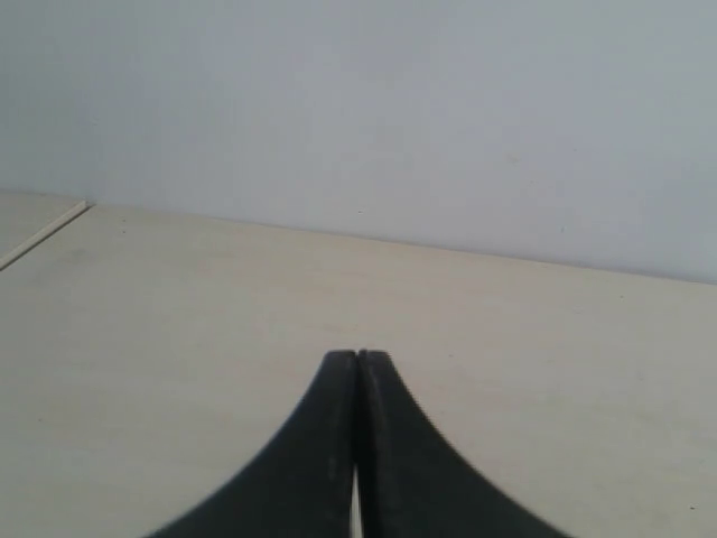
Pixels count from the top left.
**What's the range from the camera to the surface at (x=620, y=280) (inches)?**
Around 26.2 inches.

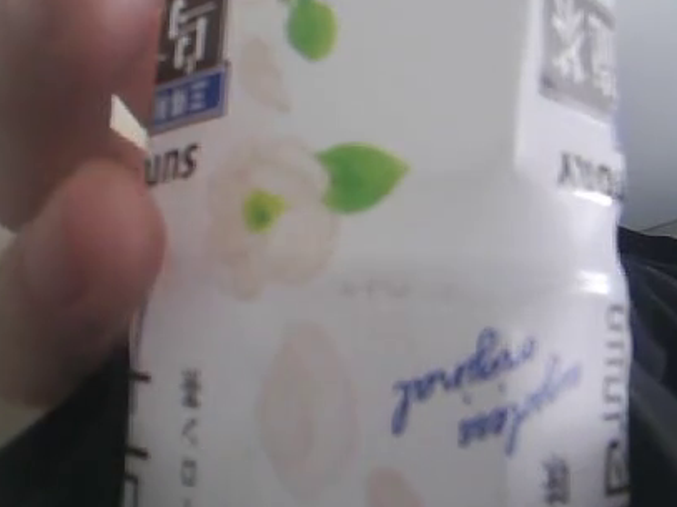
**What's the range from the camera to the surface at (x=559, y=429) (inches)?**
Around 3.2 inches.

